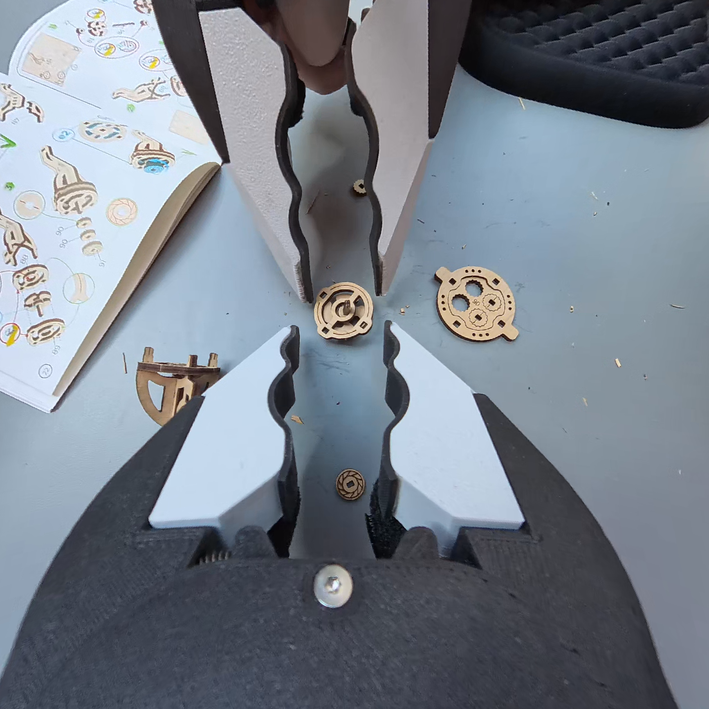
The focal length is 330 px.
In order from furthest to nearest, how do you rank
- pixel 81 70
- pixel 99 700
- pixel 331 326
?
pixel 81 70 → pixel 331 326 → pixel 99 700

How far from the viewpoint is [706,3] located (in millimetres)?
235

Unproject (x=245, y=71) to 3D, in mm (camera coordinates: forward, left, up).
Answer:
(108, 36, 93)

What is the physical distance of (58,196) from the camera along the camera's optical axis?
15.6cm

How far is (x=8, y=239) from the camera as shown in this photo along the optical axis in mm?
152

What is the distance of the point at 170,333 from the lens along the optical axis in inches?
6.24

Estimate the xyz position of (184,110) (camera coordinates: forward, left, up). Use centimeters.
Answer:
(18.8, 9.9, 14.2)

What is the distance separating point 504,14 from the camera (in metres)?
0.214

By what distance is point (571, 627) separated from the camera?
0.050 metres

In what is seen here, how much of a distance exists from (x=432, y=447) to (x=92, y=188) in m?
0.197

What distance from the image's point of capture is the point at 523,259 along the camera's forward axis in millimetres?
188

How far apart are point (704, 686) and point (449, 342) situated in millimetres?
173

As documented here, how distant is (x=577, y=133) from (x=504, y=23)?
3.23 inches

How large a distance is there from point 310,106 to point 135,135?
10.2 cm

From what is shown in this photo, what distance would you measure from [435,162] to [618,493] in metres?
0.200

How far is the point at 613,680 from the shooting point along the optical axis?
4.5 centimetres

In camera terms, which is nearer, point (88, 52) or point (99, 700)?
point (99, 700)

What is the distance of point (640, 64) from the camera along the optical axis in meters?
0.211

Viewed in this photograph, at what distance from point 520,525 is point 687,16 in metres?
0.362

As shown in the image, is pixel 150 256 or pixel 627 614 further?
pixel 150 256

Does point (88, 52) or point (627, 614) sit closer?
point (627, 614)

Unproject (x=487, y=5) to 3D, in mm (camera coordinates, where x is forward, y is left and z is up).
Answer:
(215, -85, 224)

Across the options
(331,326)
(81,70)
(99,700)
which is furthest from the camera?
(81,70)
